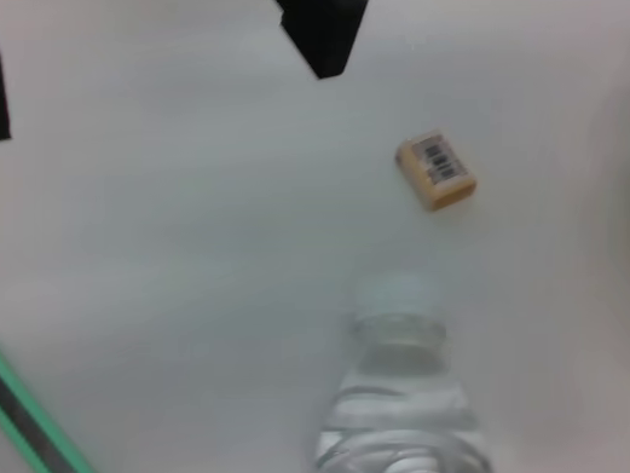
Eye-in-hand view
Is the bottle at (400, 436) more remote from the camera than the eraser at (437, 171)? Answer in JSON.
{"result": false}
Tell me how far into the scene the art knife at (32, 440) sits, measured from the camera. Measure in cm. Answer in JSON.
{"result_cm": 27.1}
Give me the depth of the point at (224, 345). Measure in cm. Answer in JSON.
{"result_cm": 29.5}
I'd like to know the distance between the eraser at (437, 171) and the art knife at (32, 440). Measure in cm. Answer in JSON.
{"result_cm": 19.5}
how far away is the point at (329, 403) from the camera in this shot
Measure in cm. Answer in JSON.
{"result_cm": 28.4}
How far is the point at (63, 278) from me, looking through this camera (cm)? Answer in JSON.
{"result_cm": 31.0}
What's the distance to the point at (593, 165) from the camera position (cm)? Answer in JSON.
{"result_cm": 33.6}
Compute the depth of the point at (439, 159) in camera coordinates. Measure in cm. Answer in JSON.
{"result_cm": 32.3}
